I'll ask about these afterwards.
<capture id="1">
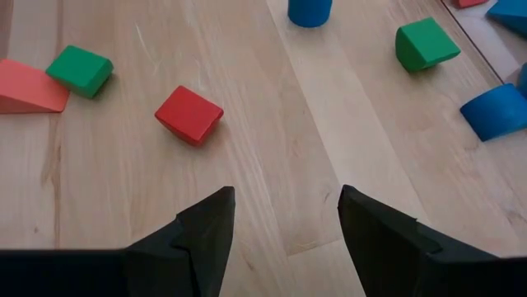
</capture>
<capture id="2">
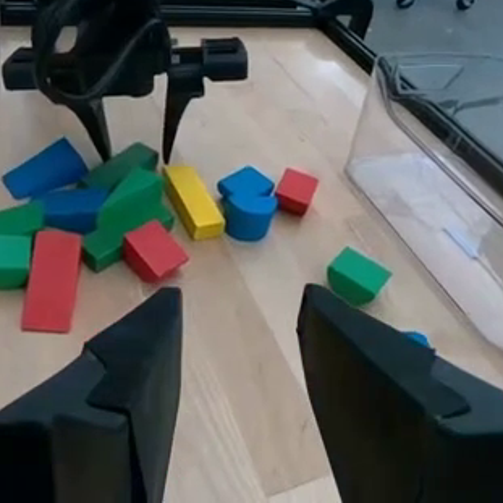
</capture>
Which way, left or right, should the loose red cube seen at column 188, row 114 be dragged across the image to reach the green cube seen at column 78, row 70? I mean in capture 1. left
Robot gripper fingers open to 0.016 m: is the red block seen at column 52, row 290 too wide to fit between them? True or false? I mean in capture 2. true
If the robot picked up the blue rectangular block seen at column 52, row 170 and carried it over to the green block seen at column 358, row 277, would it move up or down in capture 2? down
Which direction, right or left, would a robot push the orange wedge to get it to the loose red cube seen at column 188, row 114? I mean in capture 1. right
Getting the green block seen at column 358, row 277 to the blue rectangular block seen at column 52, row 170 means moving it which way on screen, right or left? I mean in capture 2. left
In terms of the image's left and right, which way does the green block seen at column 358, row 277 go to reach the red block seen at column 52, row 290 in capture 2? left
